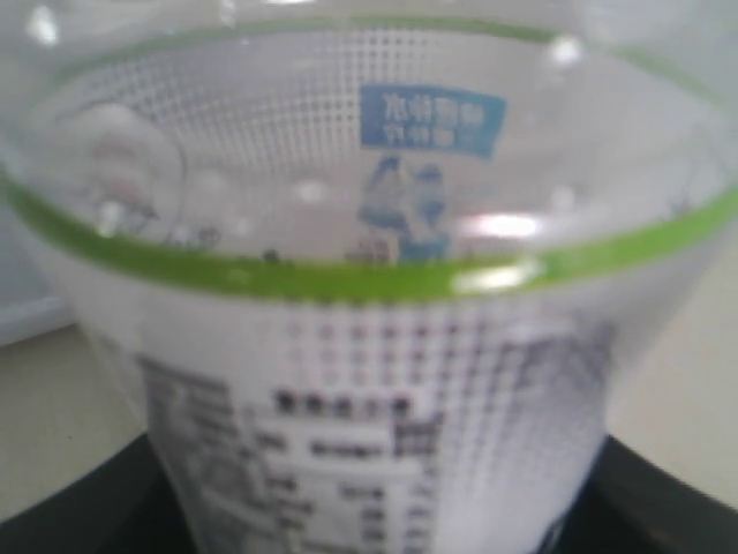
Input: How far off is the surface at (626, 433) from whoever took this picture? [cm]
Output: 21.2 cm.
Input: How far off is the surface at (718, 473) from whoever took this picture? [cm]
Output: 20.7 cm.
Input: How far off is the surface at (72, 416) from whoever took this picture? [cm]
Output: 17.5 cm.
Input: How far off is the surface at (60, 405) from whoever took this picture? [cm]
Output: 17.6 cm.
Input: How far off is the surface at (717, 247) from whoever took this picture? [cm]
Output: 29.3 cm.
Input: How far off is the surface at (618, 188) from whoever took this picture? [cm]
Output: 31.0 cm.
